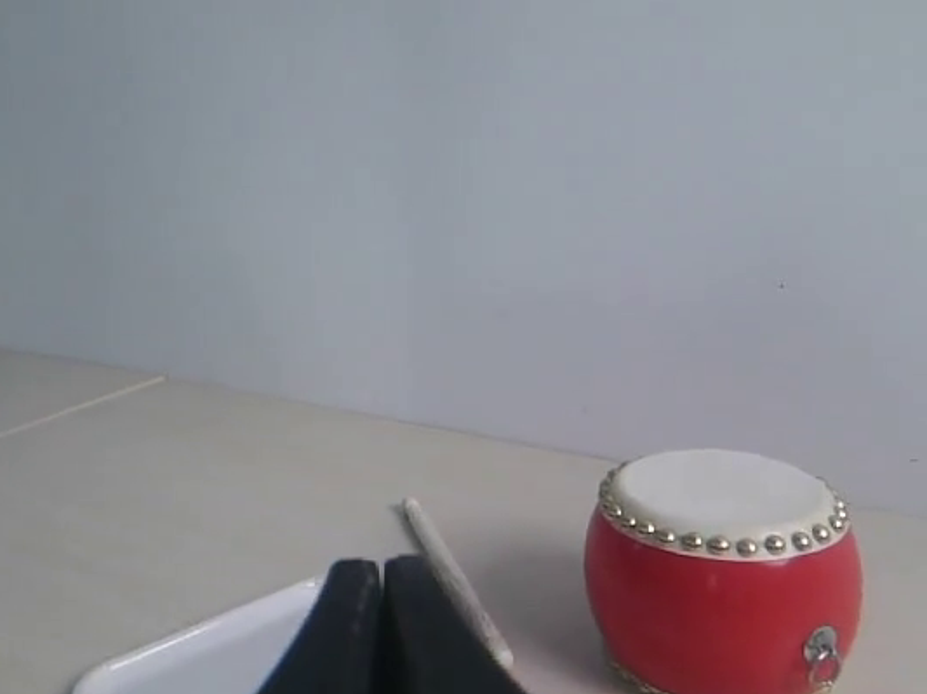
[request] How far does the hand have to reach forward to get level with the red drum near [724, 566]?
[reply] Roughly 25.3 cm.
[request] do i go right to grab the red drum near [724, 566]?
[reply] yes
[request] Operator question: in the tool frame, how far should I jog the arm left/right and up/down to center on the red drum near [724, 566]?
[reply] Right: 17.1 cm, then down: 15.2 cm.
